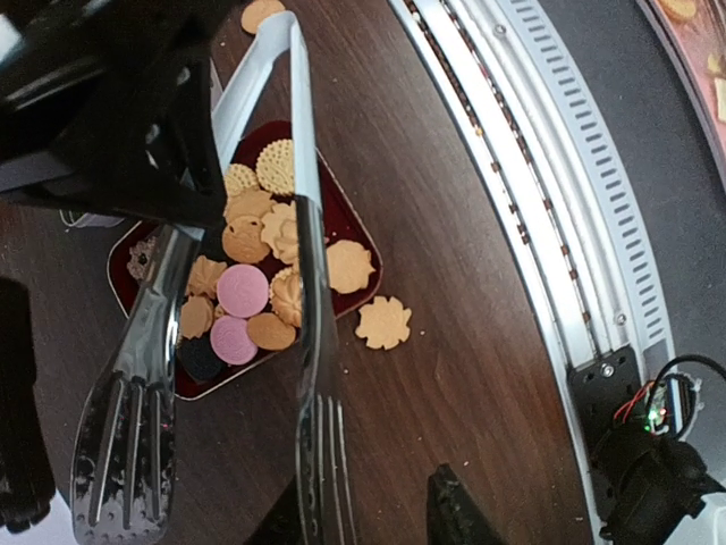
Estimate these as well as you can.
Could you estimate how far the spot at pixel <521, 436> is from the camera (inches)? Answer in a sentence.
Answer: From the lens, the spot at pixel <521, 436> is about 12.4 in away.
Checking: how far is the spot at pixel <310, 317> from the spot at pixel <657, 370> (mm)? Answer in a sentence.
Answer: The 3D distance between the spot at pixel <310, 317> and the spot at pixel <657, 370> comes to 358 mm.
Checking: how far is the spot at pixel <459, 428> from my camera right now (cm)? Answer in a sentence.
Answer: The spot at pixel <459, 428> is at a depth of 31.9 cm.
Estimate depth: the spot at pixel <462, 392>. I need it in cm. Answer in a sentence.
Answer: From the lens, the spot at pixel <462, 392> is about 31.5 cm away.
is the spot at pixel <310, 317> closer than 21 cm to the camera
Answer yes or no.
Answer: yes
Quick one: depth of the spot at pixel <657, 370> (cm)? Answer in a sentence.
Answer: Measured from the camera, the spot at pixel <657, 370> is 29.3 cm away.
